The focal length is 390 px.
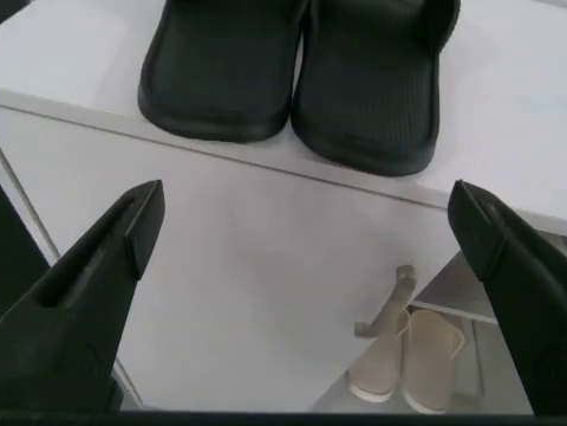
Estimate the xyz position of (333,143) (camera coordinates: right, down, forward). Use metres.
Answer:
(0.025, -0.034, 0.191)

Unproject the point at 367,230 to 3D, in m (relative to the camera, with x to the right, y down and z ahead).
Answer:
(0.051, 0.010, 0.232)

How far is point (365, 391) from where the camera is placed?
542 mm

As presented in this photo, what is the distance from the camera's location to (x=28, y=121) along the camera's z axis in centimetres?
21.2

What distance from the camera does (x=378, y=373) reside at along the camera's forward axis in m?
0.56

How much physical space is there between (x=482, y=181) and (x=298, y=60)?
127 millimetres

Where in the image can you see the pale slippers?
[409,355]

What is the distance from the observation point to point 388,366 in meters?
0.57

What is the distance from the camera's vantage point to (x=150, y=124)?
19.7 cm

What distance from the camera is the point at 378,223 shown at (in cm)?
22.5

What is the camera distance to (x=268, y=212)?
234mm

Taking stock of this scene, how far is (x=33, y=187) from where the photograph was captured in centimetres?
25.6
